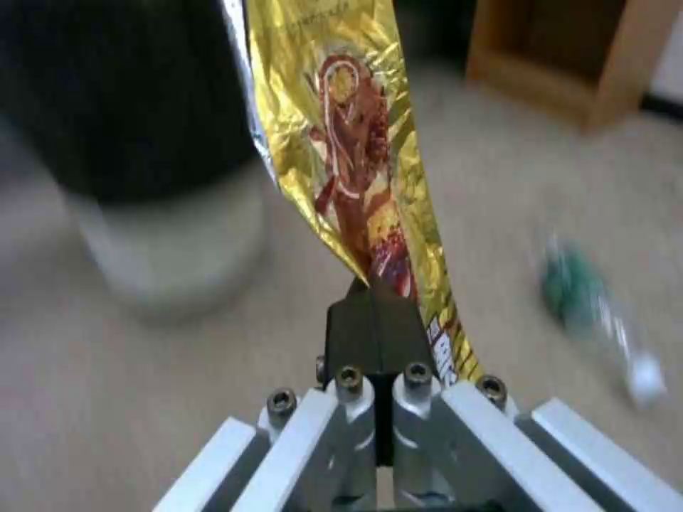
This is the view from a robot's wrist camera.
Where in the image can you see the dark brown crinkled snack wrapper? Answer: I don't see the dark brown crinkled snack wrapper anywhere in the frame.
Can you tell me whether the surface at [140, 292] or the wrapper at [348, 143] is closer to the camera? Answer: the wrapper at [348, 143]
